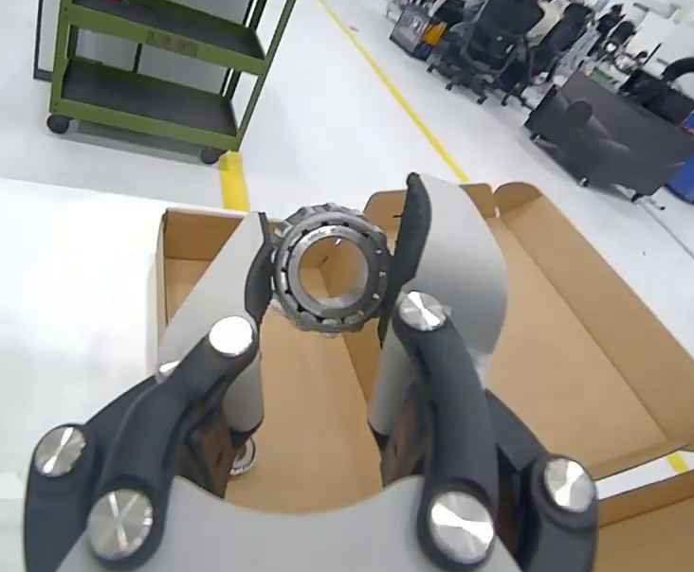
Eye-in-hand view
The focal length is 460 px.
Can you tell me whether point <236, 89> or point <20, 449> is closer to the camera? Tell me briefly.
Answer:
point <20, 449>
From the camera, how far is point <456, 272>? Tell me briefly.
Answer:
Close to 0.3 ft.
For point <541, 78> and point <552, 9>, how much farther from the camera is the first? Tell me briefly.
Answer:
2.3 ft, approximately.
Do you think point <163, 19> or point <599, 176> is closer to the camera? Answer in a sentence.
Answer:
That's point <163, 19>.
